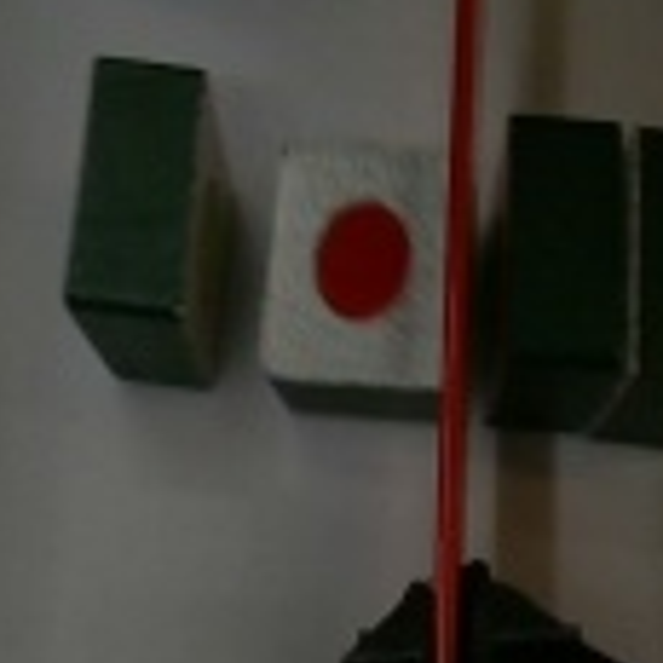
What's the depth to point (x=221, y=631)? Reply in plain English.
Looks like 19.1 cm.
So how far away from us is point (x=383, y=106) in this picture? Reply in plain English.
I'd estimate 21.7 cm.
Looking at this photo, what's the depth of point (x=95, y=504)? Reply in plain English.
It's roughly 20.0 cm from the lens.
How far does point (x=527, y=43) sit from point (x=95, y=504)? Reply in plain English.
About 12.7 cm apart.
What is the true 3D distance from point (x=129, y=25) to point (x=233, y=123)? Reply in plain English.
My estimate is 3.2 cm.
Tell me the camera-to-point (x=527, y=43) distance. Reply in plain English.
It's 21.9 cm away.
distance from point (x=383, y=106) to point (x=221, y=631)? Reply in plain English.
Somewhere around 9.7 cm.
